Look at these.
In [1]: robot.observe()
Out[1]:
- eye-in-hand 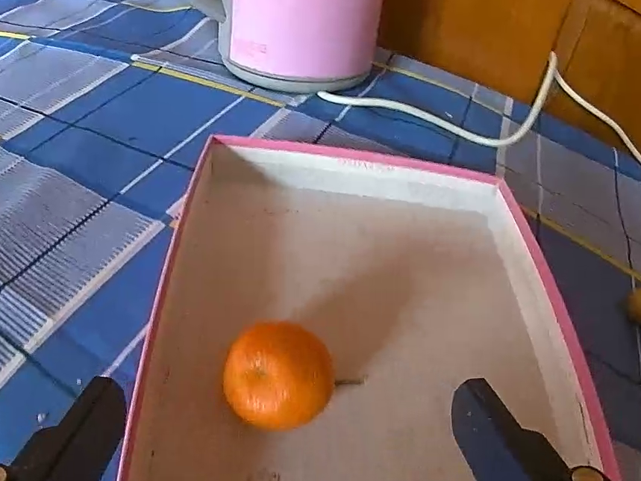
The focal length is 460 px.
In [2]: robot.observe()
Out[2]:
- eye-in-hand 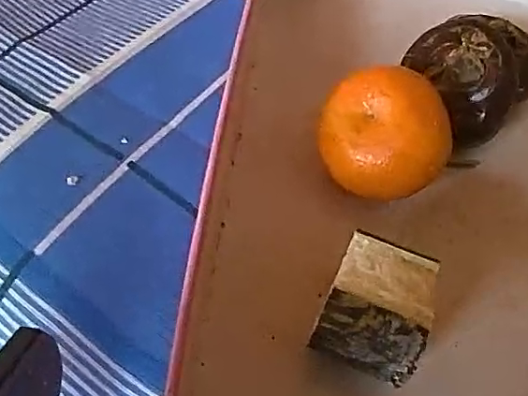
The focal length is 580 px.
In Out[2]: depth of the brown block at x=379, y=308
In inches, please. 4.9 inches.
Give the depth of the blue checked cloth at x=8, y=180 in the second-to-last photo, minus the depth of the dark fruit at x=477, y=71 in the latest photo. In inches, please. 3.0 inches.
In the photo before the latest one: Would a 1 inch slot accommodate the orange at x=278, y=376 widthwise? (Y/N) N.
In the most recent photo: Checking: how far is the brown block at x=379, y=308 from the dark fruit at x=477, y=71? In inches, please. 3.9 inches.
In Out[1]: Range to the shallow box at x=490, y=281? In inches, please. 9.6 inches.
